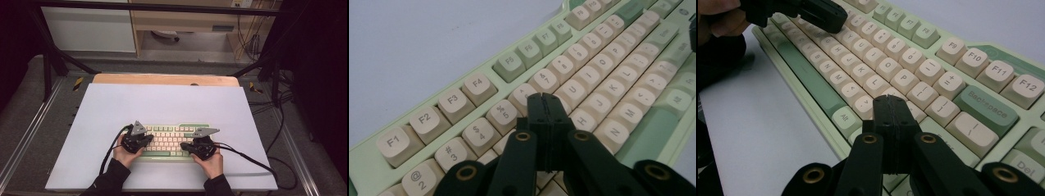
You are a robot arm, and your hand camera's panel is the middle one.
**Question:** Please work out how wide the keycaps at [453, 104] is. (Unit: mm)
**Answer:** 16 mm.

